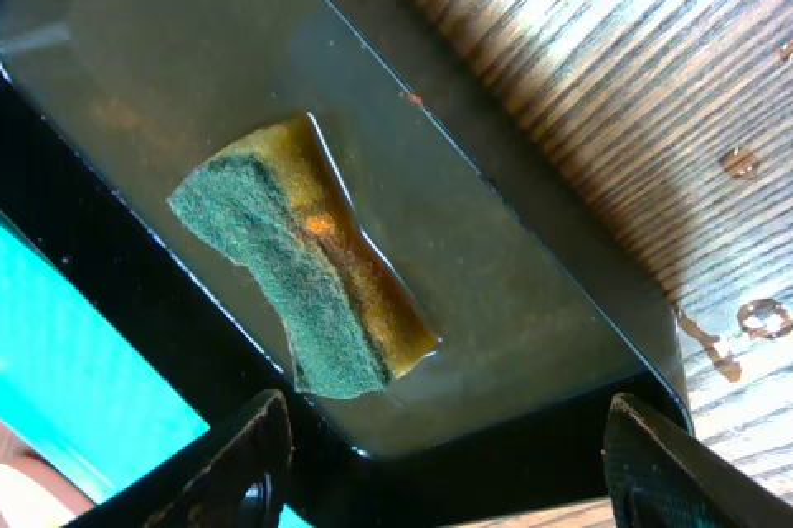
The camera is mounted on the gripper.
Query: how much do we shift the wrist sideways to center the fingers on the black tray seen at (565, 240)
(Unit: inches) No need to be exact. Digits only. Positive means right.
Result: 1
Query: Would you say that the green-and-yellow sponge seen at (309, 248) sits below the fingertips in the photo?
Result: nope
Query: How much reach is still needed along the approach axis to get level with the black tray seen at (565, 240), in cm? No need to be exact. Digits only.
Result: 4
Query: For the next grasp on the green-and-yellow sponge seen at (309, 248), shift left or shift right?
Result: left
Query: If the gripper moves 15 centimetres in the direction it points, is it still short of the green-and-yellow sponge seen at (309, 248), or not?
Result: nope
